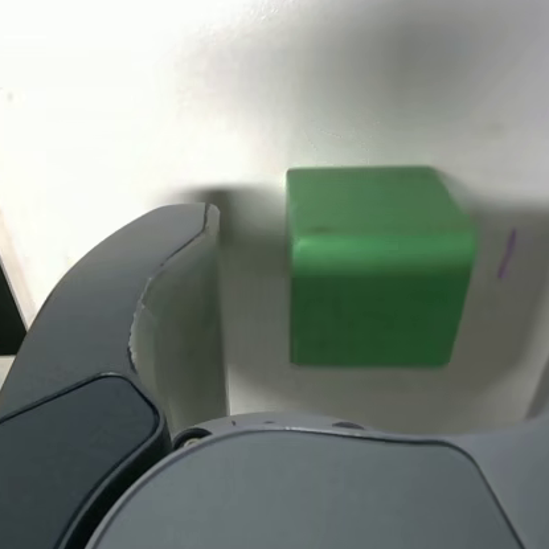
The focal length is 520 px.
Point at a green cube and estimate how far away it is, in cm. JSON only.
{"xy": [381, 240], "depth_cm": 11.3}
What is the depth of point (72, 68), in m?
0.14
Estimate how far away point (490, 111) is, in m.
0.14
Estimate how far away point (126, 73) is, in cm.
13.8
